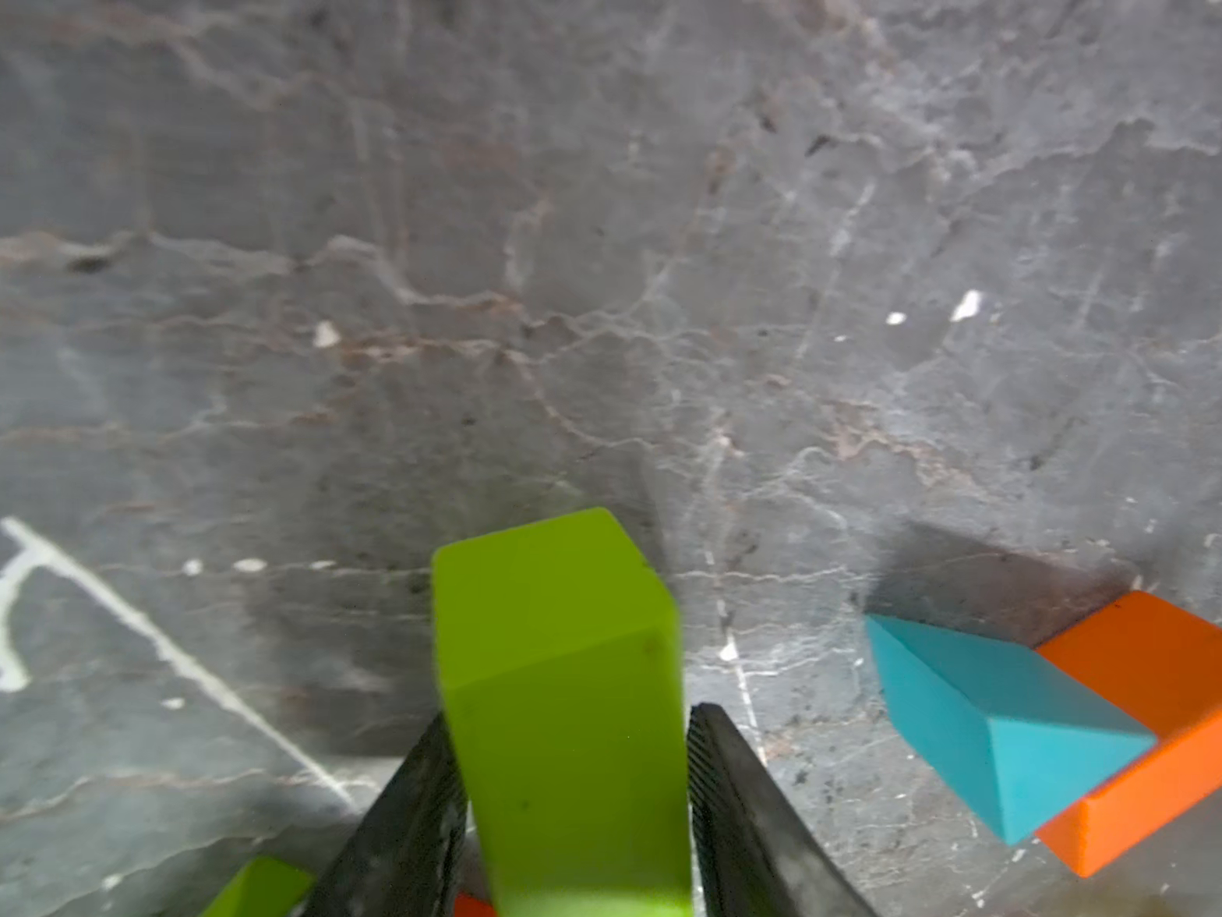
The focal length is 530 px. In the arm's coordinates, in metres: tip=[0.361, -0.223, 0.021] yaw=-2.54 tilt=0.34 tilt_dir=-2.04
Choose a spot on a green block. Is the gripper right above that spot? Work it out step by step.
Green block: pixel (613, 804)
Going straight down, the gripper lands at: (579, 749)
Gap right in the picture ≈ -0.002 m
Gap up in the picture ≈ 0.013 m (measured in the arm's xy plane; from this camera angle, the point appears below the landing spot)
Picture right, in the arm's axes = (cos(yaw), sin(yaw)) = (cos(-2.54), sin(-2.54)) = (-0.824, -0.566)
Picture up, in the arm's axes = (-sin(yaw), cos(yaw)) = (0.566, -0.824)
Move = gap right × picture right + gap up × picture up = -0.002 × (-0.824, -0.566) + 0.013 × (0.566, -0.824) = (0.009, -0.010) m
Goal = tip + move = (0.361, -0.223) + (0.009, -0.010) = (0.370, -0.233) m
Distance to move = √(0.009² + (-0.010)²) = 0.013 m
Lined up (within 0.02 m)? 0.013 < 0.02, so yes
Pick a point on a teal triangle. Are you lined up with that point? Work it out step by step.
Teal triangle: pixel (1008, 726)
Going straight down, the gripper lands at: (579, 749)
Gap right in the picture ≈ 0.071 m
Gap up in the picture ≈ 0.007 m
Picture right, in the arm's axes = (cos(yaw), sin(yaw)) = (cos(-2.54), sin(-2.54)) = (-0.824, -0.566)
Picture up, in the arm's axes = (-sin(yaw), cos(yaw)) = (0.566, -0.824)
Move = gap right × picture right + gap up × picture up = 0.071 × (-0.824, -0.566) + 0.007 × (0.566, -0.824) = (-0.055, -0.046) m
Goal = tip + move = (0.361, -0.223) + (-0.055, -0.046) = (0.306, -0.269) m
Distance to move = √((-0.055)² + (-0.046)²) = 0.072 m
Lined up (within 0.02 m)? 0.072 ≥ 0.02, so no
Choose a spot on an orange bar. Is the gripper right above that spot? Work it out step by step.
Orange bar: pixel (1174, 670)
Going straight down, the gripper lands at: (579, 749)
Gap right in the picture ≈ 0.137 m
Gap up in the picture ≈ -0.004 m
Picture right, in the arm's axes = (cos(yaw), sin(yaw)) = (cos(-2.54), sin(-2.54)) = (-0.824, -0.566)
Picture up, in the arm's axes = (-sin(yaw), cos(yaw)) = (0.566, -0.824)
Move = gap right × picture right + gap up × picture up = 0.137 × (-0.824, -0.566) + (-0.004) × (0.566, -0.824) = (-0.115, -0.074) m
Goal = tip + move = (0.361, -0.223) + (-0.115, -0.074) = (0.246, -0.297) m
Distance to move = √((-0.115)² + (-0.074)²) = 0.137 m
Lined up (within 0.02 m)? 0.137 ≥ 0.02, so no
